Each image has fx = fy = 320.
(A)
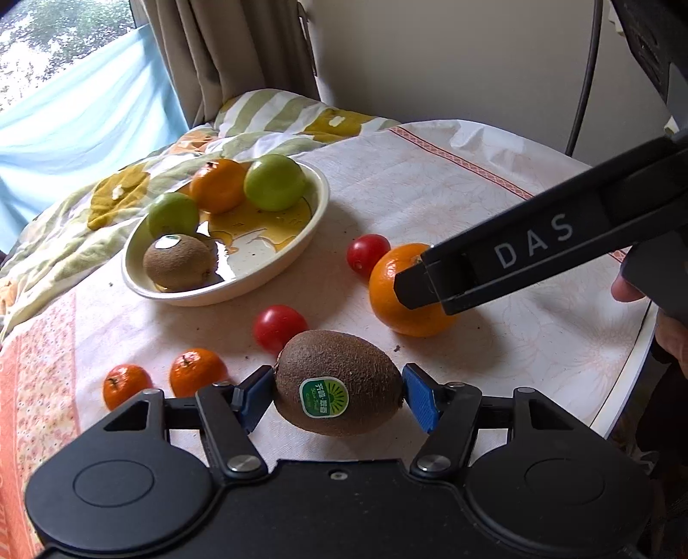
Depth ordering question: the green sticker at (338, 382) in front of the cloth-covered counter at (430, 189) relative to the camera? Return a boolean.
true
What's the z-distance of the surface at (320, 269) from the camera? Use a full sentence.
Measured from the camera, the surface at (320, 269) is 24.6 centimetres away.
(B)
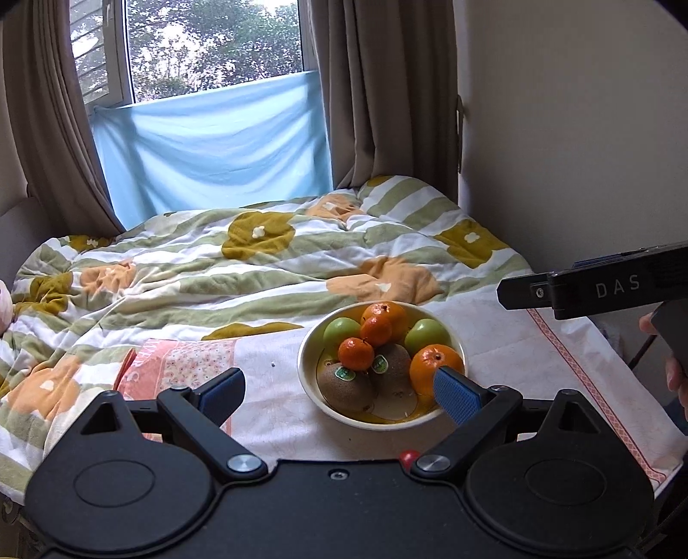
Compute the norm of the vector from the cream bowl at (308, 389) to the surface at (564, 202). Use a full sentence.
The Euclidean distance from the cream bowl at (308, 389) to the surface at (564, 202) measures 99.6 centimetres.
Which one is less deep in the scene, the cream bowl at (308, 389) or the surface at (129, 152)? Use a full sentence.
The cream bowl at (308, 389) and the surface at (129, 152) differ in depth, and the closer of them is the cream bowl at (308, 389).
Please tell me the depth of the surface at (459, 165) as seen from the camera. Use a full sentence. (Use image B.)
The picture puts the surface at (459, 165) at a depth of 137.6 centimetres.
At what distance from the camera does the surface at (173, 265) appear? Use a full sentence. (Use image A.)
Along the camera's viewing axis, the surface at (173, 265) is 21.5 centimetres out.
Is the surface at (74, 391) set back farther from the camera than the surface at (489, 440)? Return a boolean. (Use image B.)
true
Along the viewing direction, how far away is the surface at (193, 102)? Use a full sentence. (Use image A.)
Looking through the camera, the surface at (193, 102) is about 103.5 centimetres away.
